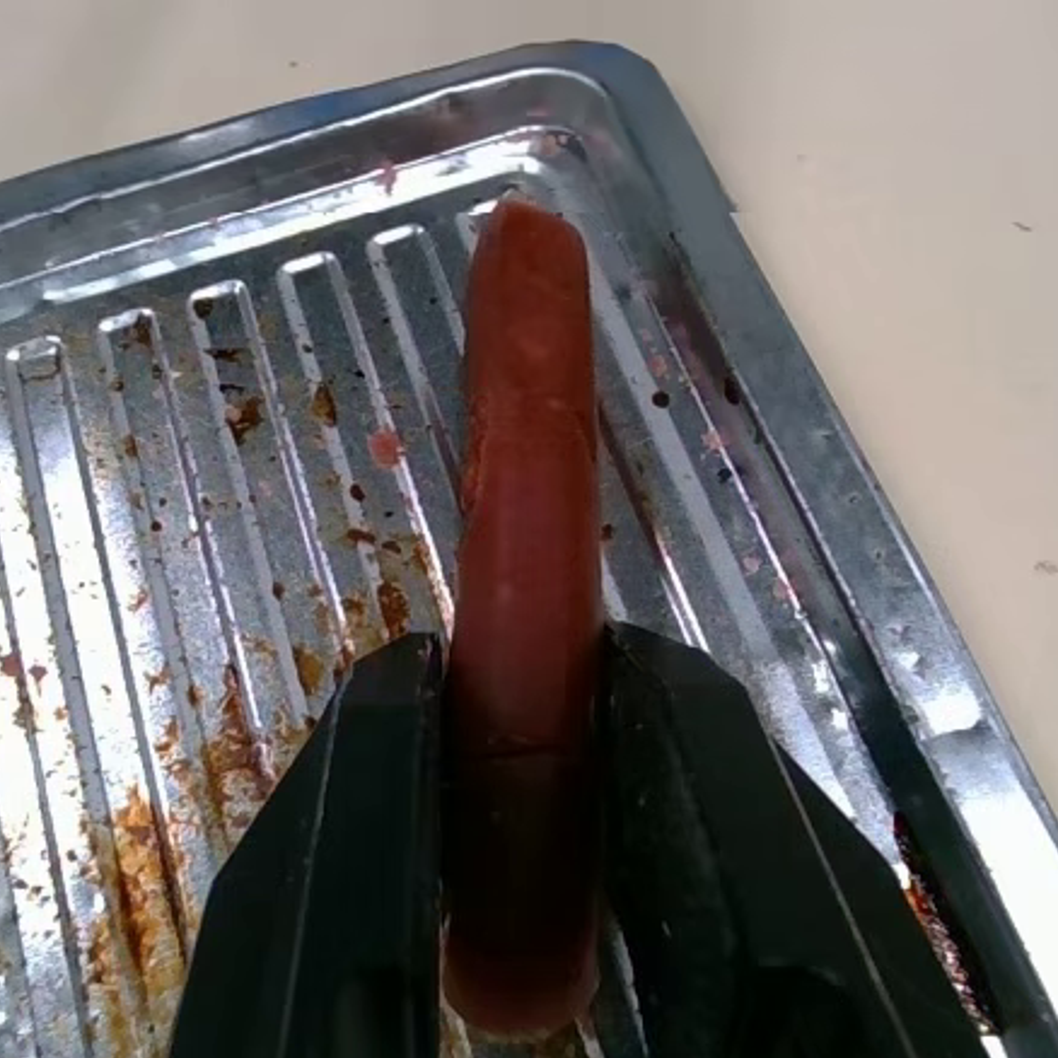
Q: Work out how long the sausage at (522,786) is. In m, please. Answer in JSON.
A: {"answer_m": 0.090}
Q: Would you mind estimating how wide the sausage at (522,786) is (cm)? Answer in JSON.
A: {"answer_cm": 1.4}
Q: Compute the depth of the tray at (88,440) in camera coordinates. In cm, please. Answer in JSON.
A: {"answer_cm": 12.8}
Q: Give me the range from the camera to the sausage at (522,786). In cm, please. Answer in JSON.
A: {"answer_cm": 8.5}
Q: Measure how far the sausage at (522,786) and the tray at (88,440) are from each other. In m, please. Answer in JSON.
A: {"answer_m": 0.080}
